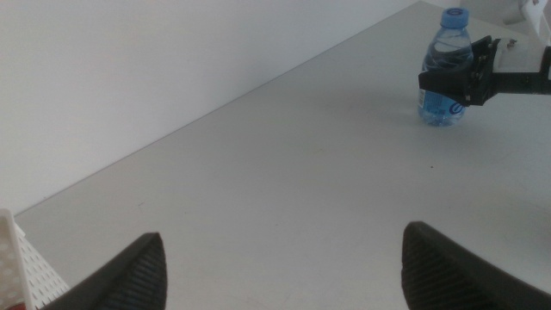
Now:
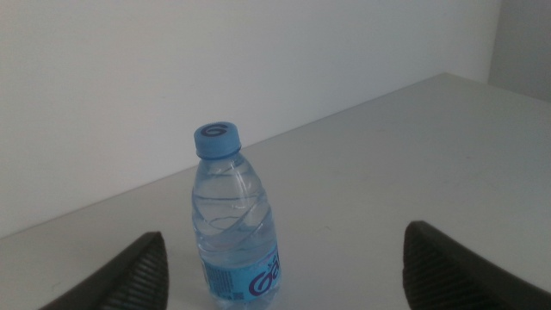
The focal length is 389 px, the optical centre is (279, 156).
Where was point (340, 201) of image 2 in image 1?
[329, 127]
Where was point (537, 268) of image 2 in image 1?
[464, 162]
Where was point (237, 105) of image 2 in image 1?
[239, 57]
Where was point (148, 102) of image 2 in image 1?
[172, 68]
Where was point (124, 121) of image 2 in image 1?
[156, 85]
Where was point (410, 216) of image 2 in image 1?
[380, 134]
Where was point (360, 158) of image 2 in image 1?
[343, 89]
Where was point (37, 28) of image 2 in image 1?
[83, 28]
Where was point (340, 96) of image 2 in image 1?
[323, 33]
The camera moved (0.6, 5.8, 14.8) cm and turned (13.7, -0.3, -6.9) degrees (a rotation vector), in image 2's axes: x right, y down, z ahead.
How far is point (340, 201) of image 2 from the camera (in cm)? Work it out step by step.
In image 1: (329, 127)
Lens distortion: small
Without the rotation = (329, 127) rotated by (-13.7, 0.3, 6.9) degrees = (329, 227)
Parallax in y = 227 - 201 = 26 px
Pixels from centre = 227 - 156 = 71 px
Depth = (focal length * move down - pixels from centre * move ahead) / parallax = (389 * 5.8 - 71 * 14.8) / 26 = (2256.2 - 1050.8) / 26 = 1205.4 / 26 = 46.4 cm
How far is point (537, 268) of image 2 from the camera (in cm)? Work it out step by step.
In image 1: (464, 162)
Lens distortion: small
Without the rotation = (464, 162) rotated by (-13.7, 0.3, 6.9) degrees = (466, 281)
Parallax in x = 466 - 537 = -71 px
Pixels from centre = 466 - 279 = 187 px
Depth = (focal length * move right - pixels from centre * move ahead) / parallax = (389 * 0.6 - 187 * 14.8) / (-71) = (233.4 - 2767.6) / (-71) = -2534.2 / (-71) = 35.7 cm
